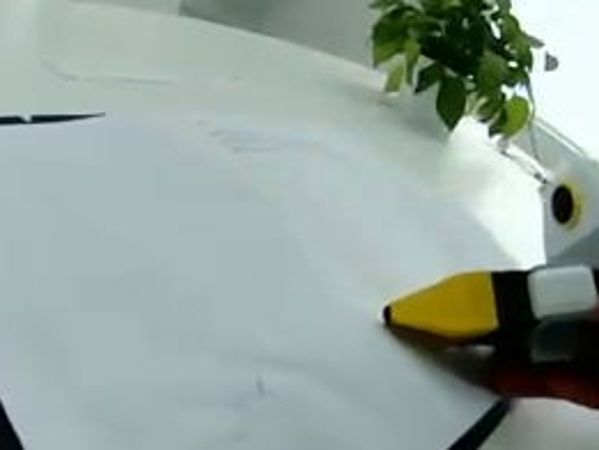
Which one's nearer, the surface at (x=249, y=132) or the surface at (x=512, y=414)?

The surface at (x=512, y=414) sits closer.

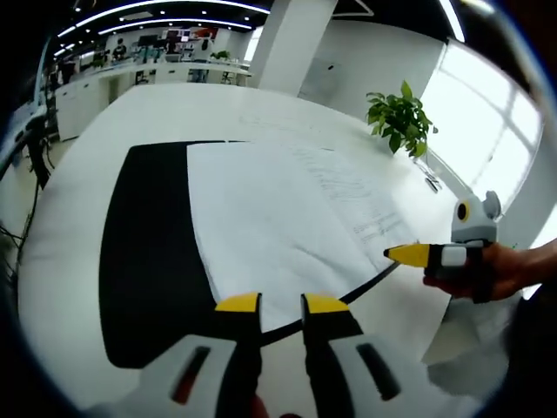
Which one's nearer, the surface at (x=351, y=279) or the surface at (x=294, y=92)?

The surface at (x=351, y=279) sits closer.

